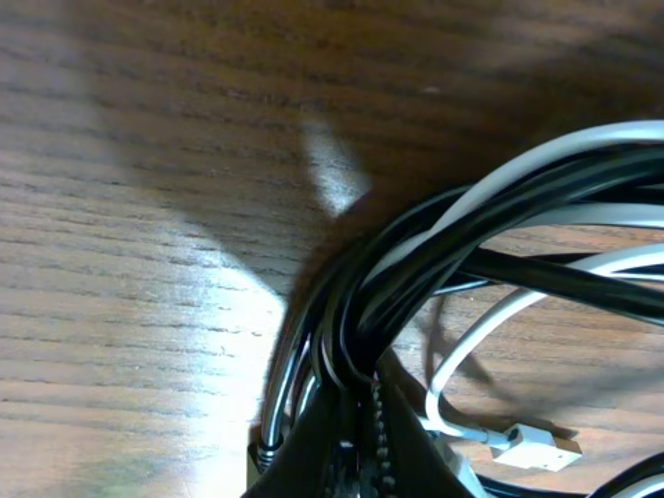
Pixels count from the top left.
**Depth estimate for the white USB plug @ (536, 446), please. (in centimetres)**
12 cm.

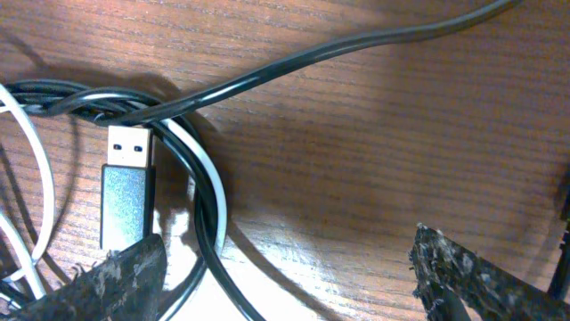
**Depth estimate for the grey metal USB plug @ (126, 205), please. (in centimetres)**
10 cm.

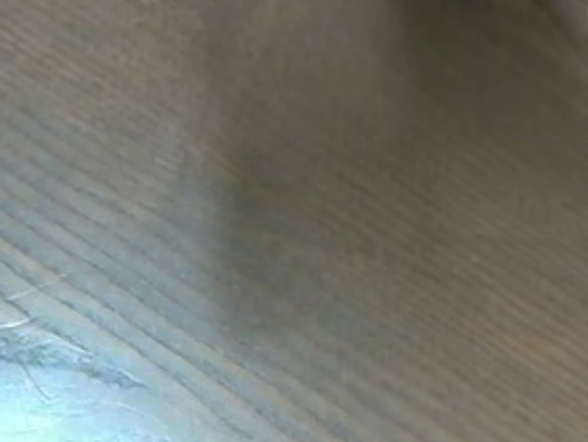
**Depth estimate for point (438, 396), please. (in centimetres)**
25 cm.

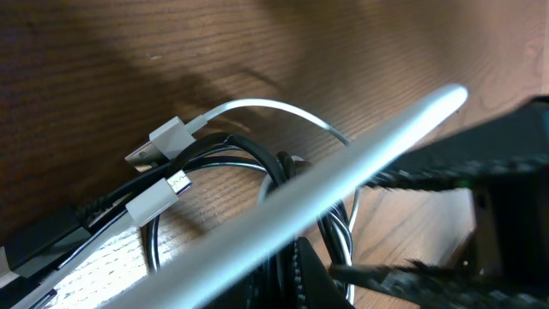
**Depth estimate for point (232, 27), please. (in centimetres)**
13 cm.

